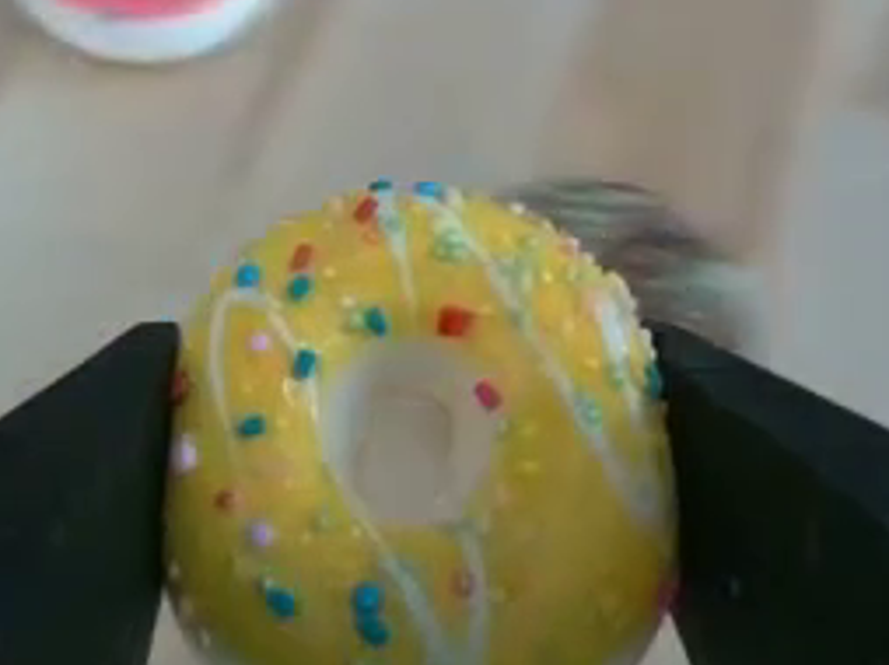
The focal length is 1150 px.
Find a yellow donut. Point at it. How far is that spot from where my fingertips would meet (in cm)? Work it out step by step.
Where the fingertips would meet: pixel (426, 383), depth ≈ 10.9 cm
Yellow donut: pixel (418, 631), depth ≈ 8.6 cm
Ahead = object depth - fingertip depth = 8.6 - 10.9 = -2.3 cm
Right of the fingertips ≈ -0.3 cm
Down from the fingertips ≈ 1.5 cm
Distance = sqrt(ahead^2 + right^2 + down^2) = sqrt((-2.3)^2 + (-0.3)^2 + 1.5^2) = 2.8 cm
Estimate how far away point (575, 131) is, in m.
0.204
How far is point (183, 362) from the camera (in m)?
0.100
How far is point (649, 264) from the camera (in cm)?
17.1
